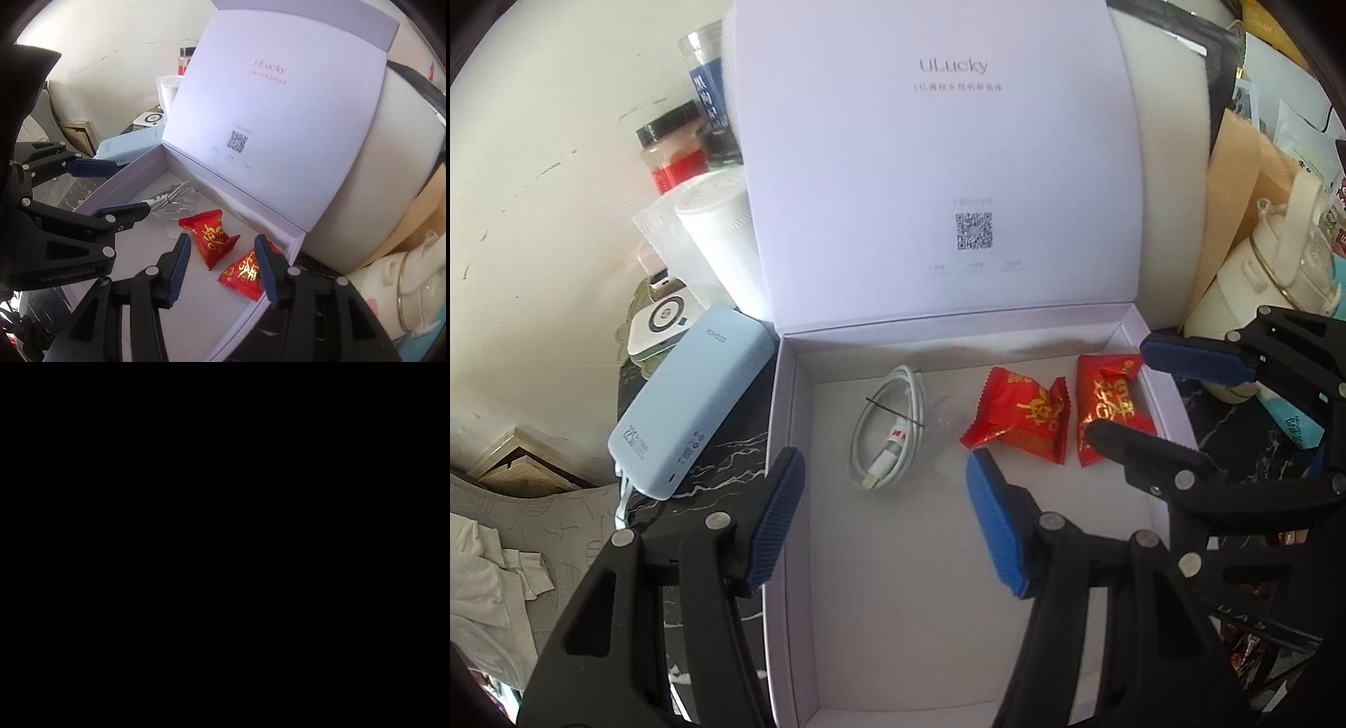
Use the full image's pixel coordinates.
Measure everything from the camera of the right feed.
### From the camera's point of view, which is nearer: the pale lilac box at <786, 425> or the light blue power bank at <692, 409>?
pale lilac box

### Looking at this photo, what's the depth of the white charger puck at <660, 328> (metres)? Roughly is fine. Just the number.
0.26

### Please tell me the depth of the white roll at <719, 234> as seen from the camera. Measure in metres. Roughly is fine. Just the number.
0.17

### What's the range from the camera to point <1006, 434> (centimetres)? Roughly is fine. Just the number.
17

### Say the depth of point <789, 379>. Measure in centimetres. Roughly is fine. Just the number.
19

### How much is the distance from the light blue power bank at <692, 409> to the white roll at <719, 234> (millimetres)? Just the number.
115

